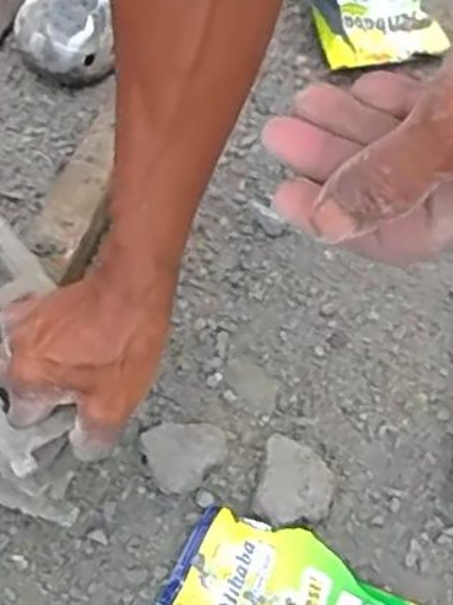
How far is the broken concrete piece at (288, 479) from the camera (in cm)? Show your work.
Endpoints: (295, 441), (274, 525)
Real size: about 6.0 cm
Apparent size = sqrt((295 - 274)^2 + (525 - 441)^2) = 87 px
Focal length: about 810 px
Distance from the camera = focal length * real size / apparent size = 810 * 6.0 / 87 = 55.9 cm
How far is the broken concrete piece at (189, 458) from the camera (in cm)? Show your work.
Endpoints: (139, 450), (228, 450)
Real size: about 6.2 cm
Apparent size = 228 - 139 = 89 px
Distance from the camera = focal length * real size / apparent size = 810 * 6.2 / 89 = 56.4 cm
